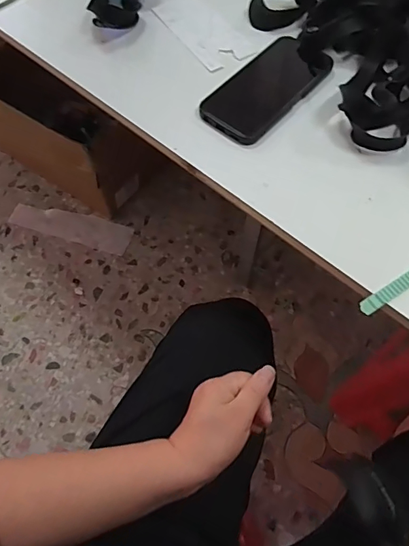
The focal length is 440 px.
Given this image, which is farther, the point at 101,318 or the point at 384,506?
the point at 101,318

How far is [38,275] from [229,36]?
2.951 feet

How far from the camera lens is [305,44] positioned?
0.538m

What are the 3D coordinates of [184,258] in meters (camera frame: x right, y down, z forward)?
(-0.058, -0.041, 1.251)

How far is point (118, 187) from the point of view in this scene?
49.09 inches

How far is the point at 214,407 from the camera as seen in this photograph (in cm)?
42.6

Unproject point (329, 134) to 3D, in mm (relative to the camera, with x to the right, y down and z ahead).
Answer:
(134, -149, 473)

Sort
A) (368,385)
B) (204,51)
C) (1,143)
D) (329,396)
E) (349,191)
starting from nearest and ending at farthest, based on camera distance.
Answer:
(349,191) → (204,51) → (368,385) → (329,396) → (1,143)

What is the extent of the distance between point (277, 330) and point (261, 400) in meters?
0.752

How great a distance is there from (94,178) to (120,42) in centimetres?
62.6

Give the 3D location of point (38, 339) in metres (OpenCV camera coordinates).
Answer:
(-0.429, 0.170, 1.147)

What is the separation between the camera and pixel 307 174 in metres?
0.452

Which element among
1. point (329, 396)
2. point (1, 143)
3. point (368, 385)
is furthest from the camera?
point (1, 143)

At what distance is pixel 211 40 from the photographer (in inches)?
21.37

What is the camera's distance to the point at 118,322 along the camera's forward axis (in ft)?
3.828

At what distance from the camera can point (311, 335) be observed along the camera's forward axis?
118.5 centimetres

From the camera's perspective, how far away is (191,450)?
40.8 centimetres

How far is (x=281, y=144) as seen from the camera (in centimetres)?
46.9

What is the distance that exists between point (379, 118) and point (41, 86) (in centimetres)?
107.6

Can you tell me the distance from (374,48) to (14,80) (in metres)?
1.043

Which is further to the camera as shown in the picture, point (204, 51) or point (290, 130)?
point (204, 51)

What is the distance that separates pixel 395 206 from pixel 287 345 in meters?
0.765

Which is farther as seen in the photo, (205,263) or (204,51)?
(205,263)
